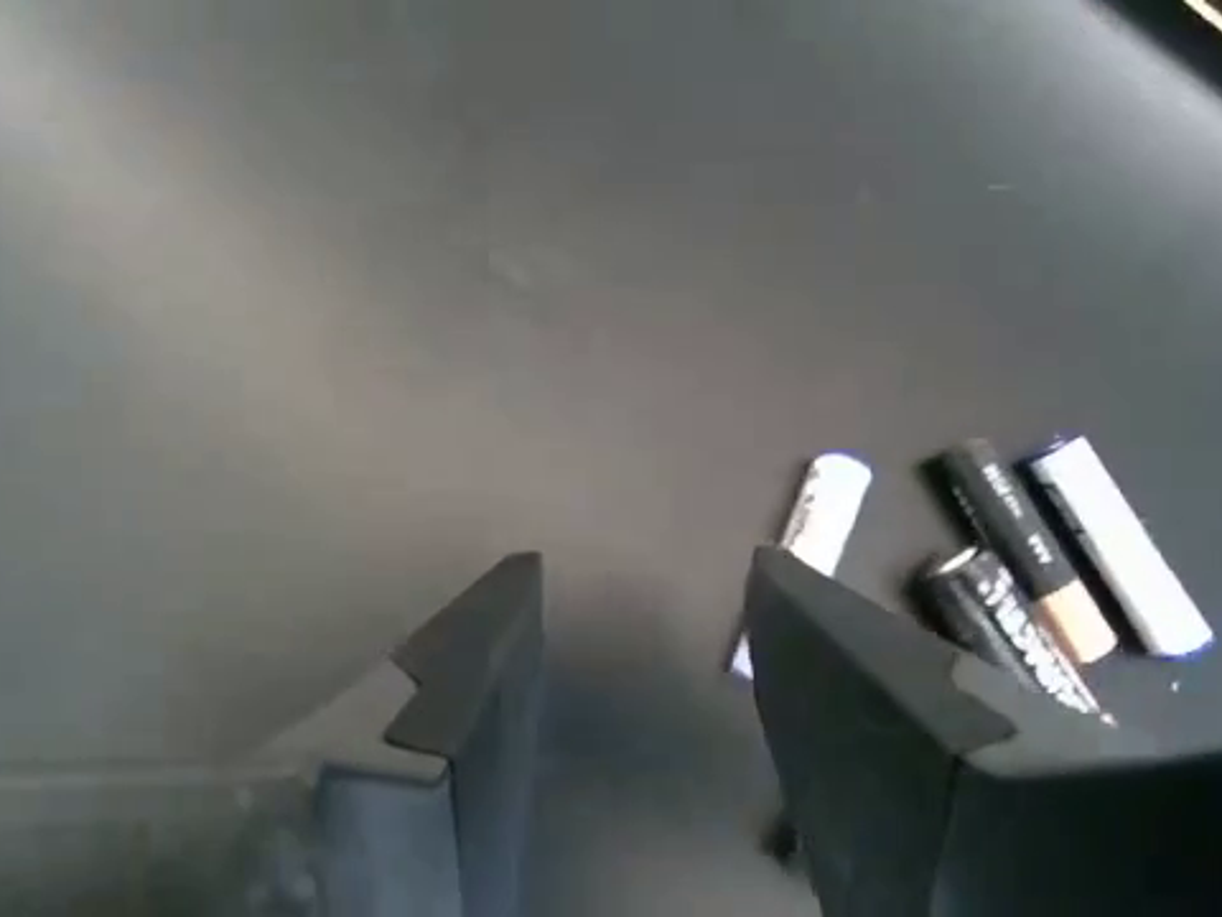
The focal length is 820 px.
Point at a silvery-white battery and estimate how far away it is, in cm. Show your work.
Location: (1075, 482)
Edge pixels: (1052, 446), (1188, 653)
Size in the image = sqrt((1188 - 1052)^2 + (653 - 446)^2) = 248 px
True size: about 4.4 cm
Depth = focal length * true size / size in the image = 820 * 4.4 / 248 = 14.5 cm
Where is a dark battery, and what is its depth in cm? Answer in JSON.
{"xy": [973, 597], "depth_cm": 14.4}
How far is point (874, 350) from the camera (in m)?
0.169
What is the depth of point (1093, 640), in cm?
14.7
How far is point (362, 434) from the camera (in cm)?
15.4
